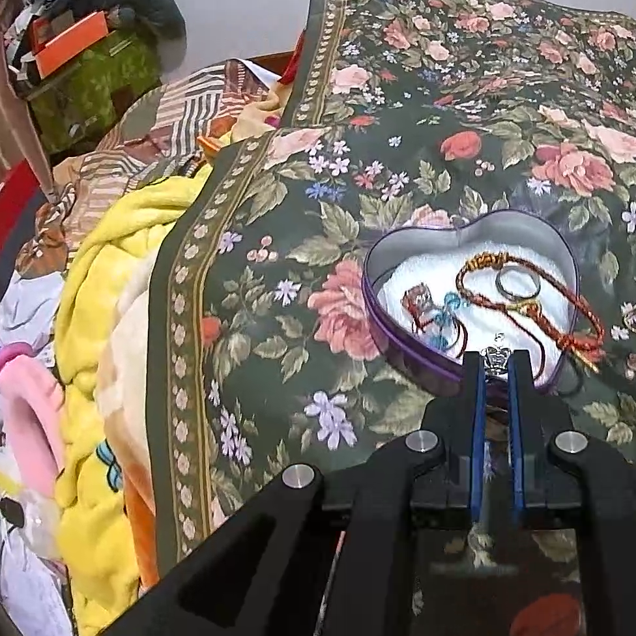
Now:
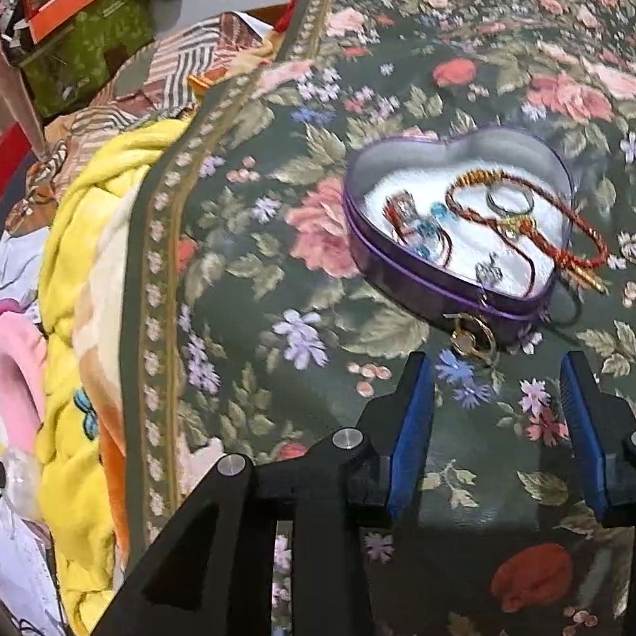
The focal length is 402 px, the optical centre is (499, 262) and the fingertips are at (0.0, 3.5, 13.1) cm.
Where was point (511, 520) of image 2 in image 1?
[526, 574]
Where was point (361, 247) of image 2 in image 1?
[381, 334]
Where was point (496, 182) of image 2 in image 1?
[503, 265]
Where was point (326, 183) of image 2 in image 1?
[343, 265]
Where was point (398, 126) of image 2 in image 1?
[409, 203]
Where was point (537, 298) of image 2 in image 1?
[547, 383]
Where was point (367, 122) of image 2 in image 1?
[378, 199]
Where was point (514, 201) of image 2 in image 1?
[522, 284]
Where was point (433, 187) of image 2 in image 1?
[445, 273]
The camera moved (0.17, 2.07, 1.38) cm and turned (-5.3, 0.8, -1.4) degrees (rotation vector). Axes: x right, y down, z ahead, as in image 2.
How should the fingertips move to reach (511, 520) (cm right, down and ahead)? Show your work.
In image 1: (526, 574)
Lens distortion: too large to triangulate
Estimated depth ≈ 11.1 cm
Right of the camera ≈ 0.4 cm
Down from the camera ≈ 8.4 cm
From the fingertips = (right, down, depth) − fingertips = (0.4, 8.4, 11.1) − (0.0, 3.5, 13.1) = (0.4, 4.9, -2.0) cm
Between the fingers? no
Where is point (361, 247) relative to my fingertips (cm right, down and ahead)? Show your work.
In image 1: (381, 334)
Lens distortion: too large to triangulate
Estimated depth ≈ 15.3 cm
Right of the camera ≈ -5.5 cm
Down from the camera ≈ -0.6 cm
From the fingertips = (right, down, depth) − fingertips = (-5.5, -0.6, 15.3) − (0.0, 3.5, 13.1) = (-5.5, -4.1, 2.2) cm
Between the fingers? no
